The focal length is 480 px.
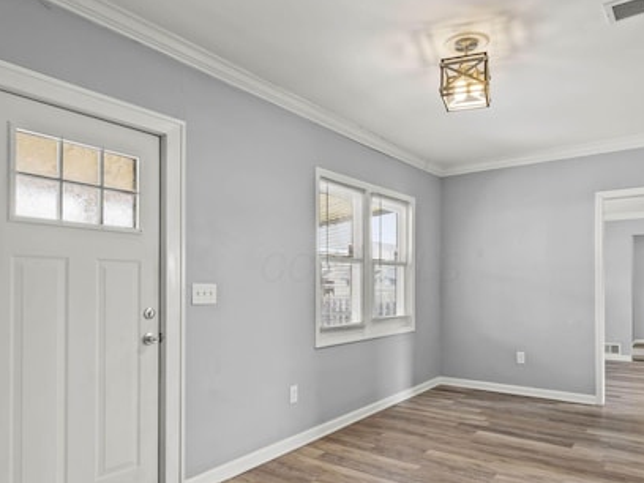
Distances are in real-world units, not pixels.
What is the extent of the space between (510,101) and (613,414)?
3080 mm

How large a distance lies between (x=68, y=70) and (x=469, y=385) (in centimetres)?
489

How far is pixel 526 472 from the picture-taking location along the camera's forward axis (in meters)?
3.01

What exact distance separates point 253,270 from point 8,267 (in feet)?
4.76

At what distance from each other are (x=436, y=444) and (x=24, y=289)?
2.93 metres

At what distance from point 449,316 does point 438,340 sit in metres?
0.32

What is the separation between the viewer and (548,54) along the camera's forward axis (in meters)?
2.92

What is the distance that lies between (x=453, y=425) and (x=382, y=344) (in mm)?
1022

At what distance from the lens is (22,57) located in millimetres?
2340

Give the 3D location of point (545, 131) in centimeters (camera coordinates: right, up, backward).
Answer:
(212, 103, -444)

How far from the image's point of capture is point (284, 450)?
11.4ft

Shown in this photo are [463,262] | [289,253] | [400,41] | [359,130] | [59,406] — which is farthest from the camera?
[463,262]

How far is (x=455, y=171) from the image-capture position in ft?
18.8

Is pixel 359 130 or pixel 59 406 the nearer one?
pixel 59 406

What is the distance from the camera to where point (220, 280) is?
3.13 m

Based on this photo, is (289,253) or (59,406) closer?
(59,406)

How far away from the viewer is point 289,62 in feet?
10.5

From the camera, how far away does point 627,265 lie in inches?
306

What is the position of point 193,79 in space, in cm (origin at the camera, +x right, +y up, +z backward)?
(-78, 99, -308)

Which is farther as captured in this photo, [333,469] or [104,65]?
[333,469]

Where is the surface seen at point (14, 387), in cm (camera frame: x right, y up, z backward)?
(-136, -66, -223)

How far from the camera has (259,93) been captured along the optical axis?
11.4ft

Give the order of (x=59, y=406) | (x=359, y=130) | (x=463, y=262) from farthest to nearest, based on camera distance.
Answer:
(x=463, y=262) → (x=359, y=130) → (x=59, y=406)
